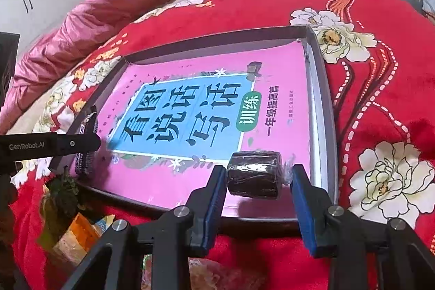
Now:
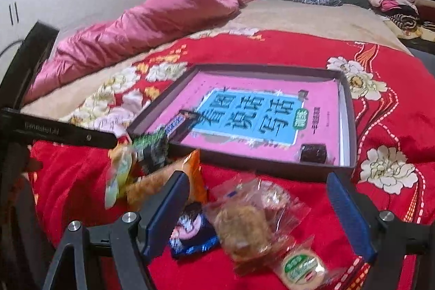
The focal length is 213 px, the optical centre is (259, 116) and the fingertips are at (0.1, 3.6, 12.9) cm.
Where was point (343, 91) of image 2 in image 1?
[313, 54]
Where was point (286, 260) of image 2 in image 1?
out of view
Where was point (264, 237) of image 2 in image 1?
out of view
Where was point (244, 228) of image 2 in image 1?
out of view
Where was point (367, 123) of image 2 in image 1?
[356, 104]
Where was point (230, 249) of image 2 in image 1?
out of view
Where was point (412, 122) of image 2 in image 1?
[423, 93]
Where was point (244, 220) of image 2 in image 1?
out of view
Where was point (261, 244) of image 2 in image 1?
out of view
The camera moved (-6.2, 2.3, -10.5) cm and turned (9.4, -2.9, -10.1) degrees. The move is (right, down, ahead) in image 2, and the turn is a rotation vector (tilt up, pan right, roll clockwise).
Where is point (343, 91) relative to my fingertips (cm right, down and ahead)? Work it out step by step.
Same point in image 1: (313, 54)
Lens distortion: too large to triangulate
Depth ≈ 33.5 cm
Right of the camera ≈ 14.1 cm
Down from the camera ≈ -4.1 cm
From the fingertips = (right, down, depth) − fingertips = (14.1, -4.1, 33.5) − (0.1, 3.6, 12.9) = (14.0, -7.7, 20.6) cm
Between the fingers? no
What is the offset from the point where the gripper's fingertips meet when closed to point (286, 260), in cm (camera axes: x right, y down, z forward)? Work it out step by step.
Same point in image 1: out of view, so can't triangulate
Depth ≈ 13.4 cm
Right of the camera ≈ 2.1 cm
Down from the camera ≈ 11.0 cm
From the fingertips = (right, down, depth) − fingertips = (2.1, 11.0, 13.4) − (0.1, 3.6, 12.9) = (2.0, 7.4, 0.5) cm
Between the fingers? no
